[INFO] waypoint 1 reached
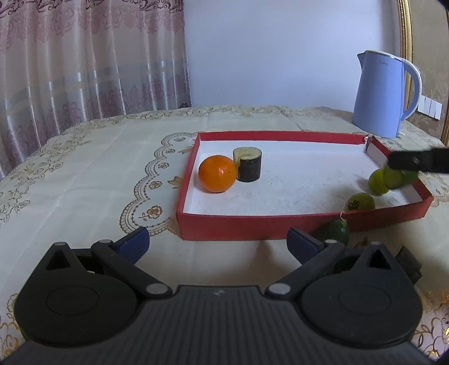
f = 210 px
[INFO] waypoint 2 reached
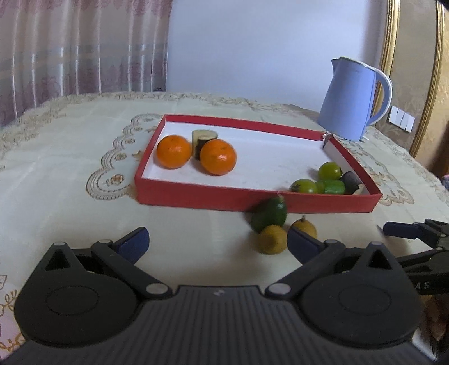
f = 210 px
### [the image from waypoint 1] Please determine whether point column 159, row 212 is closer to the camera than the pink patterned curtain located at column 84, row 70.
Yes.

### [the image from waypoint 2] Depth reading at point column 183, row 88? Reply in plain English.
Roughly 1243 millimeters.

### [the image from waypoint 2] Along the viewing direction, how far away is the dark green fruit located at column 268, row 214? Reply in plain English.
Somewhere near 188 millimeters.

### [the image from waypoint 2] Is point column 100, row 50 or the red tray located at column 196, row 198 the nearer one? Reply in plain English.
Going with the red tray located at column 196, row 198.

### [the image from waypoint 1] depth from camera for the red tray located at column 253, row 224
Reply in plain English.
The depth is 169 millimeters.

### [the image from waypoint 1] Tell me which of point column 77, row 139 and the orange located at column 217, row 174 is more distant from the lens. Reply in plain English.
Probably point column 77, row 139.

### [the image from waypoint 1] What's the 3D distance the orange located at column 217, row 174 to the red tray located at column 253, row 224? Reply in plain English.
Looks like 77 millimeters.

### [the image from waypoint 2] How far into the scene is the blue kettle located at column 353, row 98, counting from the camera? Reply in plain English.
It's about 461 millimeters away.

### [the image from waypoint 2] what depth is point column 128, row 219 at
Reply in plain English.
Roughly 188 millimeters.

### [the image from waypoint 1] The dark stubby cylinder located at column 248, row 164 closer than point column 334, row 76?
Yes.

